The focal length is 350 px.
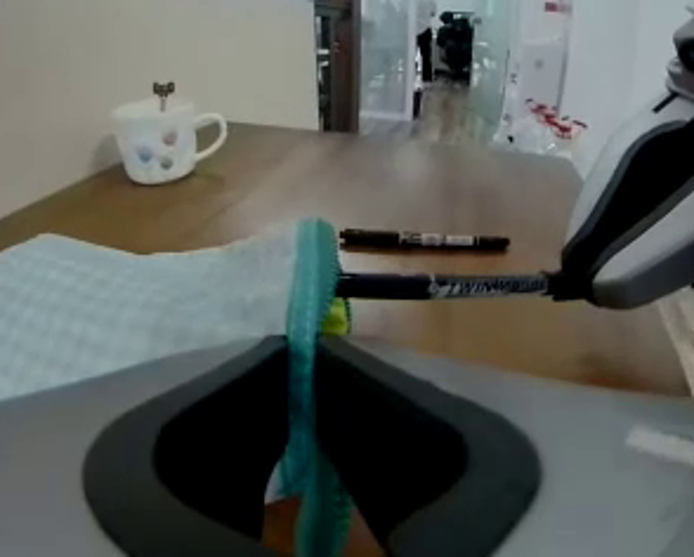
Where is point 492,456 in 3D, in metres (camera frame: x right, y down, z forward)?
(0.024, 0.030, 0.059)

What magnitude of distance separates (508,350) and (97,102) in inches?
20.28

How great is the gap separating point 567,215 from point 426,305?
20.9 cm

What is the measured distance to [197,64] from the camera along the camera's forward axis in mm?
499

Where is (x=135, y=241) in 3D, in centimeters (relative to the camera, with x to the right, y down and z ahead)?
(-18.8, -2.4, 28.8)

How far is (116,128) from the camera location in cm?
32.7

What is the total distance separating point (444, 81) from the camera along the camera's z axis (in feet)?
12.044

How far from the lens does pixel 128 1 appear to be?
0.329m

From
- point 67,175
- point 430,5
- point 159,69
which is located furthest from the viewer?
point 430,5

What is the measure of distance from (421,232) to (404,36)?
3.490 m

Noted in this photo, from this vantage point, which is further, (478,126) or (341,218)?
(478,126)

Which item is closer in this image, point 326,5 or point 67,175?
point 67,175

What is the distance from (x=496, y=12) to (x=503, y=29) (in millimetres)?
183

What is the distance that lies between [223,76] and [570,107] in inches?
85.77

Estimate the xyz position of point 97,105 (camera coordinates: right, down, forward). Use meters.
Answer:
(-0.327, -0.209, 0.358)

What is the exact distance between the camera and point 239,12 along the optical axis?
21.75 inches

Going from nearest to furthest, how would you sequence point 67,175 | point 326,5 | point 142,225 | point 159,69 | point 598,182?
point 598,182 → point 142,225 → point 67,175 → point 159,69 → point 326,5

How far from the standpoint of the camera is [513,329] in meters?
0.230

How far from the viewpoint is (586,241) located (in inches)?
5.95

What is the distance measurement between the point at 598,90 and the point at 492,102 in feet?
6.138

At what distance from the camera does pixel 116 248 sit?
277 millimetres

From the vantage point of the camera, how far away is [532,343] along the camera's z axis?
0.221m
